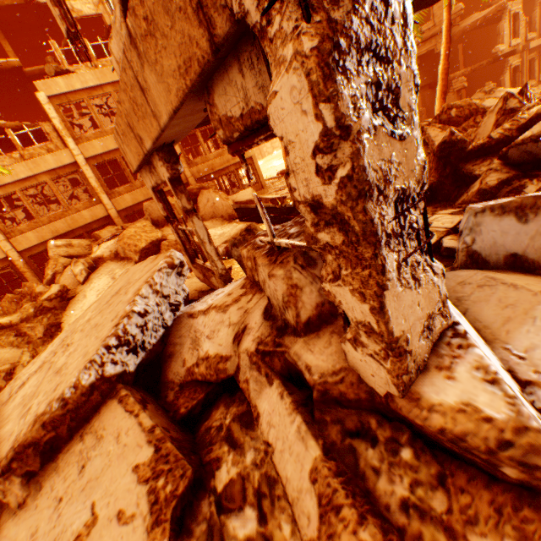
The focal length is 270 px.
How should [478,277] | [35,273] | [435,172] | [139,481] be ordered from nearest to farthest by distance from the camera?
[139,481] < [478,277] < [435,172] < [35,273]

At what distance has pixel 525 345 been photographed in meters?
1.72

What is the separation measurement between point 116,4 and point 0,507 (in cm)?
435

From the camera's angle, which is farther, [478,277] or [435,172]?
[435,172]

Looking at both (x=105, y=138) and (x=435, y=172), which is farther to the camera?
(x=105, y=138)

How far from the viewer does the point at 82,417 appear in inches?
100

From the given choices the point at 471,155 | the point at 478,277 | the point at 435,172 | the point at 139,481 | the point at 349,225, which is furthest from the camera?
the point at 435,172

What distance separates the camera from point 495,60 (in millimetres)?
19453

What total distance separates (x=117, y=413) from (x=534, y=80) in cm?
3243

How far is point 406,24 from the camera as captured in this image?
1015 mm

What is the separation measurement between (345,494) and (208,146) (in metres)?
26.6

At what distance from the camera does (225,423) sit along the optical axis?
2.43 metres

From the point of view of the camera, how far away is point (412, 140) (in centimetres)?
114

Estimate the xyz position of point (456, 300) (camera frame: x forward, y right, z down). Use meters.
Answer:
(2.22, 1.53, 0.25)

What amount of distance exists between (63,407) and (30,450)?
0.40 meters

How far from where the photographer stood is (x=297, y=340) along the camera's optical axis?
2172mm

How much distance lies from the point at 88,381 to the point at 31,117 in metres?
30.4

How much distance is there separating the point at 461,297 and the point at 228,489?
7.52 feet

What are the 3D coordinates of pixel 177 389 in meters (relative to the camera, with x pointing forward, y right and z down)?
(2.98, -1.02, 1.31)

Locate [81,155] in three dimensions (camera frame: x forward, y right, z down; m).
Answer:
(14.27, -9.96, -6.09)

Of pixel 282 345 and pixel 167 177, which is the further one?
pixel 167 177

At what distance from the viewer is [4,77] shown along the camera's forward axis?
16422 millimetres

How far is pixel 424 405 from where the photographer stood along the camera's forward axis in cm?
137
